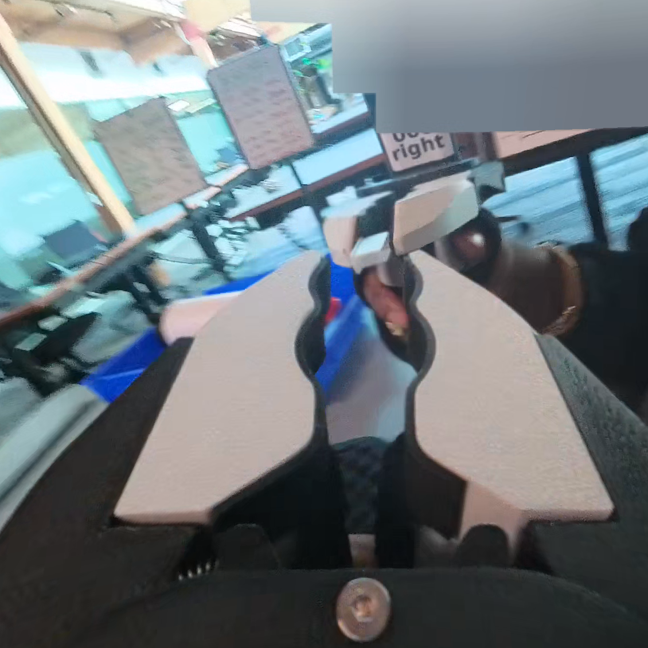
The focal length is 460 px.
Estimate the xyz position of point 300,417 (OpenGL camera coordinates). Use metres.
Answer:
(-0.003, -0.015, -0.078)

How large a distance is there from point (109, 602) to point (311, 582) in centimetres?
2.4

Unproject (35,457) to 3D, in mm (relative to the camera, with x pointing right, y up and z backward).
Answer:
(-414, -190, -737)

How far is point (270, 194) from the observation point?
200.4 centimetres

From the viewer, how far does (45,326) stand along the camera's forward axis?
3498 mm

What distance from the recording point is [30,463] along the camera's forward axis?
72.8cm

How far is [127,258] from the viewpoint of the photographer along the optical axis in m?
3.027

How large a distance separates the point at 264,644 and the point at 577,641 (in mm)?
32

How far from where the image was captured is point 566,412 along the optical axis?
7.4cm

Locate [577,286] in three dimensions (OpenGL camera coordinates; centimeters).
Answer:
(17.9, 2.7, -30.6)

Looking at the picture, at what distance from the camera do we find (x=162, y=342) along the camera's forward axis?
67.3 centimetres

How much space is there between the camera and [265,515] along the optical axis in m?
0.071

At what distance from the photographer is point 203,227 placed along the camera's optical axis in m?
4.497

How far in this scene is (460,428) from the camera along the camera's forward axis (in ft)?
0.242
